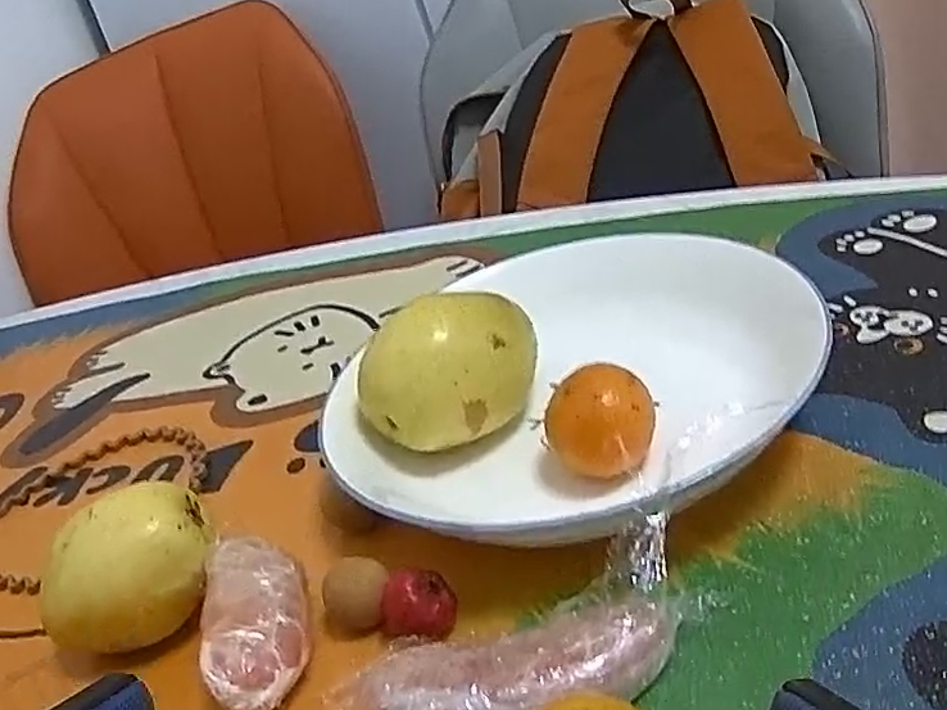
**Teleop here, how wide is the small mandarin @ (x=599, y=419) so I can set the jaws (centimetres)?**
4.0 cm.

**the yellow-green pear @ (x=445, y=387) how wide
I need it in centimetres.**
7.1 cm.

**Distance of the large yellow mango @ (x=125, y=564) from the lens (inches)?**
13.2 in.

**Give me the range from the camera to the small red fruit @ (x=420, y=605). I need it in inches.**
12.5 in.

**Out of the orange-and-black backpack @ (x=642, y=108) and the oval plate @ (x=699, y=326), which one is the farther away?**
The orange-and-black backpack.

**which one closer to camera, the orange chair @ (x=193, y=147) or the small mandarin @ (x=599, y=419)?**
The small mandarin.

